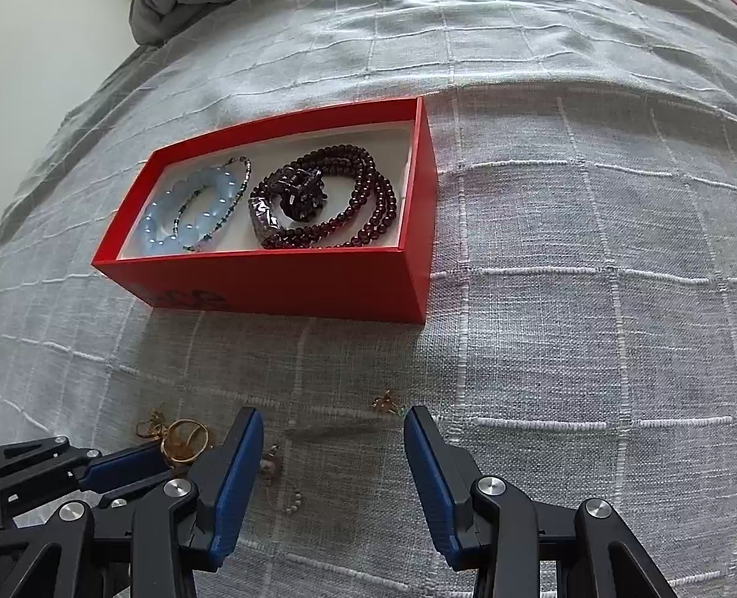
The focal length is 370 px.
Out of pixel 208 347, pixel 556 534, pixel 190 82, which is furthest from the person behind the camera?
pixel 190 82

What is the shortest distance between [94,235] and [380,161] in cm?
30.0

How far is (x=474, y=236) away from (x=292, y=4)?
55.7 cm

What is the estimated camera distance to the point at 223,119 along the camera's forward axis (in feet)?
1.00

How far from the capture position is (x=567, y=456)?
122mm

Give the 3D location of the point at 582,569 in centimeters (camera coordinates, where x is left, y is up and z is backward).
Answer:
(-4.6, -5.5, -5.3)

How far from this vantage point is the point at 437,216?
19.3 cm

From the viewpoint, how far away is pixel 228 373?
177 mm

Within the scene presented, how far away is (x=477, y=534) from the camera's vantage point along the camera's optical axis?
67 millimetres

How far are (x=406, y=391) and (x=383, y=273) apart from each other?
2.06 inches

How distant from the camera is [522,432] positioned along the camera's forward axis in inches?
5.15

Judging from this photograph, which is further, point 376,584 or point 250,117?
point 250,117

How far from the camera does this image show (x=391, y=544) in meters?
0.12

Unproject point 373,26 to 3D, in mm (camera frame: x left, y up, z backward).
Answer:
(-13, 291, -323)

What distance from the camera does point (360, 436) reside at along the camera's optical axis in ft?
0.49

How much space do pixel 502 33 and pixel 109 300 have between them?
0.41m

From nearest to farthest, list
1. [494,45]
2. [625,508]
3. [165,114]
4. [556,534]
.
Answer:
[556,534] < [625,508] < [494,45] < [165,114]

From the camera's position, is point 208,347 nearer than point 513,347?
No

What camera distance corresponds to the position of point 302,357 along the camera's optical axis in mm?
170

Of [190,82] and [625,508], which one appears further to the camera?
[190,82]

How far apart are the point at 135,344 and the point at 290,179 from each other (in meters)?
0.15

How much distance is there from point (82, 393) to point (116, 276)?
104mm

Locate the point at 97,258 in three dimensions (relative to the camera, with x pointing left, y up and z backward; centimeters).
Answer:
(15.5, 2.6, -17.5)
